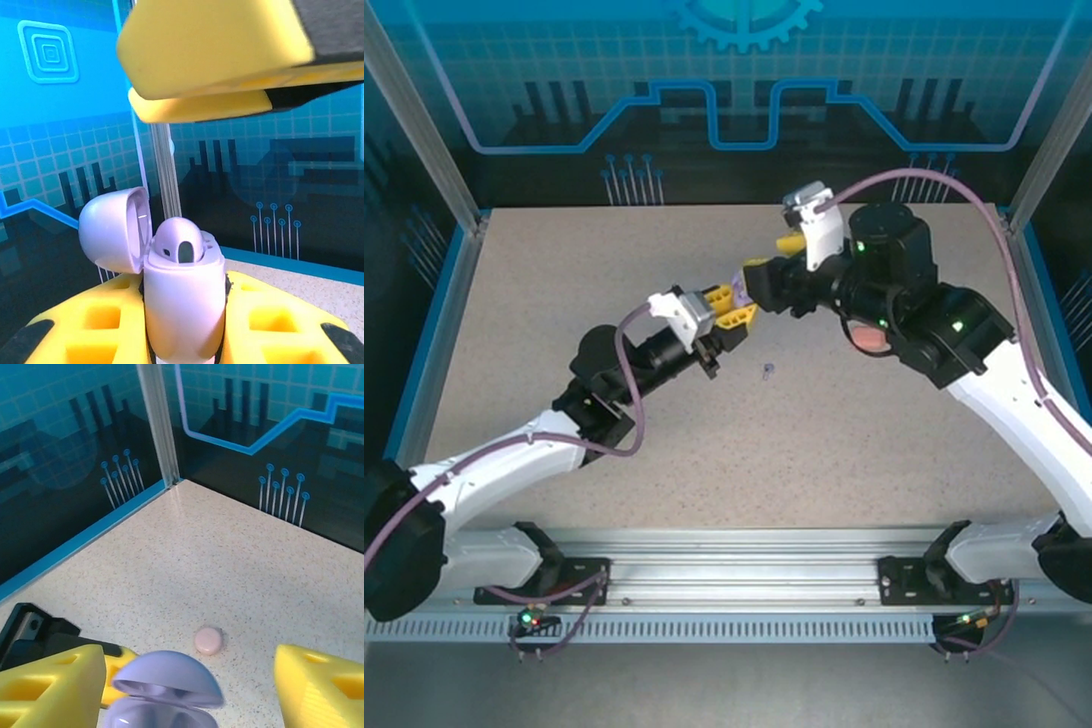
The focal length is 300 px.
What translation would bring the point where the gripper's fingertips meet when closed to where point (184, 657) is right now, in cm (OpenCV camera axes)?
(-0.1, 1.1, 3.1)

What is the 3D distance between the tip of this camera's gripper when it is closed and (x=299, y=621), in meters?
0.490

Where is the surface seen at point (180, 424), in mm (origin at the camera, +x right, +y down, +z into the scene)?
(-3, -326, 797)

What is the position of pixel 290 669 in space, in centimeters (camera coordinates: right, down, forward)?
(3.0, 3.4, 8.0)

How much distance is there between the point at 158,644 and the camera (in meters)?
0.533

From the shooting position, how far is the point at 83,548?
754mm

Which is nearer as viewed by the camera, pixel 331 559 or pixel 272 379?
pixel 272 379

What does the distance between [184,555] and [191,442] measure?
32.9 cm

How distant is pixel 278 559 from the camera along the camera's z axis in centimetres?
63.3

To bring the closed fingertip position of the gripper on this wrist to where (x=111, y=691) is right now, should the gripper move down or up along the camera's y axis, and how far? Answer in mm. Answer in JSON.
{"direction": "down", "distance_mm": 32}

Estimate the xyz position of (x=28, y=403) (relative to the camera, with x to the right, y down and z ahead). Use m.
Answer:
(-0.309, -0.287, 0.598)

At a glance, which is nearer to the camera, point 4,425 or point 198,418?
point 4,425

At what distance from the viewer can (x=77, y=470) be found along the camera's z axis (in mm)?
732

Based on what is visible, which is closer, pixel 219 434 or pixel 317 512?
pixel 317 512

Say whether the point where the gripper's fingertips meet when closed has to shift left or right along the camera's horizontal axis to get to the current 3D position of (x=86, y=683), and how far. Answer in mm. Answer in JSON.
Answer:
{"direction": "left", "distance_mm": 28}

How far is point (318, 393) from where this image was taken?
1.648ft

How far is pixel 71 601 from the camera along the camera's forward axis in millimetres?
634

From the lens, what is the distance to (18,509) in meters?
0.672

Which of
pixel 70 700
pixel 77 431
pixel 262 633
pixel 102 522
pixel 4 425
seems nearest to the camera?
pixel 70 700

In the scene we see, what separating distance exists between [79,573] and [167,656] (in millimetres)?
611

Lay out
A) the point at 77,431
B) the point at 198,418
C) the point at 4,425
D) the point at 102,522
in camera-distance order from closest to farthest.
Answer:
the point at 4,425
the point at 77,431
the point at 198,418
the point at 102,522

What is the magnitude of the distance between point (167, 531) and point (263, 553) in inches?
9.55

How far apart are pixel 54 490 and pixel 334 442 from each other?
61.0 centimetres

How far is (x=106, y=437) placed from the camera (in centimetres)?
74.8

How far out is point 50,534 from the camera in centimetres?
75.4

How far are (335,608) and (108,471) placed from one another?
626 millimetres

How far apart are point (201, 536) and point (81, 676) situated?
65.0 cm
